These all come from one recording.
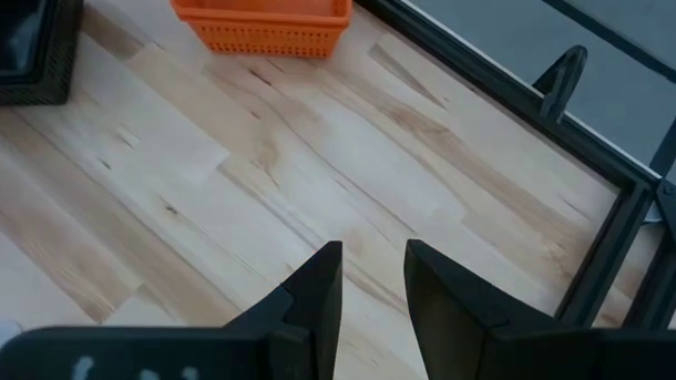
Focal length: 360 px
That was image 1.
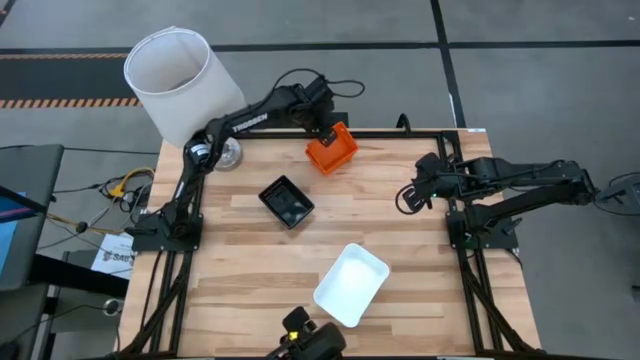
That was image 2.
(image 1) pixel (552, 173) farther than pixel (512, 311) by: 11.9 in.
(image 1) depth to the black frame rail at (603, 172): 14.3 in.
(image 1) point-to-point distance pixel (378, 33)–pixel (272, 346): 16.4 in.
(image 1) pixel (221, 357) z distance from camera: 1.3 in.
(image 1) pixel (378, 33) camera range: 15.9 in.
